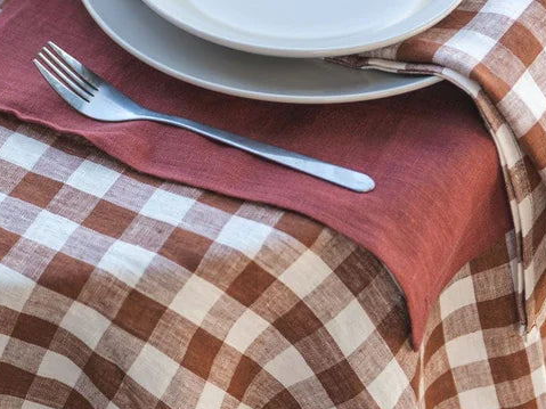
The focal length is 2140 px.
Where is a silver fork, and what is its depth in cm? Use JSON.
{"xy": [124, 111], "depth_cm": 121.3}
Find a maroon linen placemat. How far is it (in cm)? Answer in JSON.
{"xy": [364, 133], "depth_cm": 119.8}
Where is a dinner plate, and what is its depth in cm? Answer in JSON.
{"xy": [265, 68], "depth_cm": 121.9}
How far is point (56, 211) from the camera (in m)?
1.17
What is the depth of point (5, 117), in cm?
122.5
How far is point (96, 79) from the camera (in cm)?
123.2
